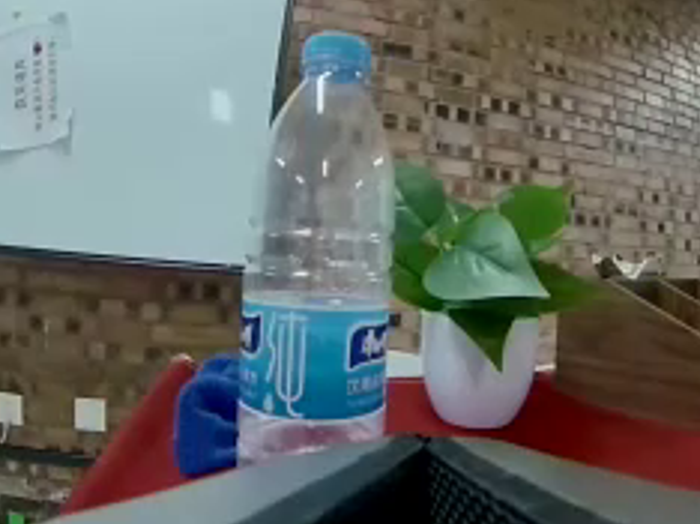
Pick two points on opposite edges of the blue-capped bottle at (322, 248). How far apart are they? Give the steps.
Actual size ≈ 5.4 cm
Opposite edges: (257, 245), (389, 252)
Size in pixels = sqrt((389 - 257)^2 + (252 - 245)^2) = 132 px
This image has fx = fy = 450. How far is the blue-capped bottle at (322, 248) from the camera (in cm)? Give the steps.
Distance from the camera = focal length * actual size / size in pixels = 450 * 5.4 / 132 = 18.4 cm
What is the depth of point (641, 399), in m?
0.37
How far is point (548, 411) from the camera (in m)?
0.39
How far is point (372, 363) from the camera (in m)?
0.18
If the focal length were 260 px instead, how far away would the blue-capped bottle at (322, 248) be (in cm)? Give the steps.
Distance from the camera = focal length * actual size / size in pixels = 260 * 5.4 / 132 = 10.6 cm
